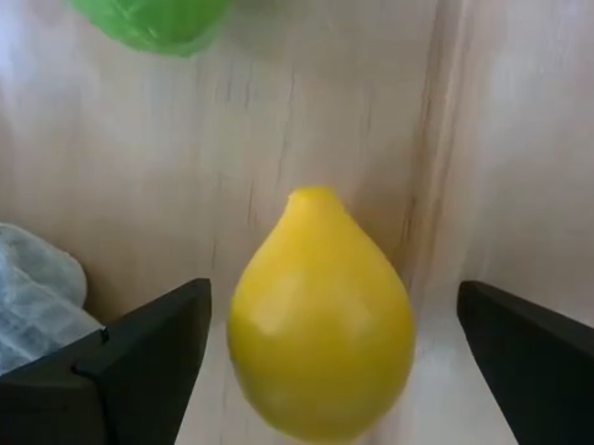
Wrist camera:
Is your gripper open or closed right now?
It is open.
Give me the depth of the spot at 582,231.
From the lens, the spot at 582,231 is about 114 millimeters away.
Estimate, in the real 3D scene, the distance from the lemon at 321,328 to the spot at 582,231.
The lemon at 321,328 and the spot at 582,231 sit about 84 millimeters from each other.
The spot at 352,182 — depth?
The camera is separated from the spot at 352,182 by 123 millimeters.
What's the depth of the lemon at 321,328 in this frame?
From the look of it, the lemon at 321,328 is 88 millimeters from the camera.
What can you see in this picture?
A yellow lemon-shaped object sits between two black gripper fingers over a light wooden surface, with part of a shiny green object at the top and a greyish-blue cloth-like item at the left.
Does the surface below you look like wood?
Yes, it does.
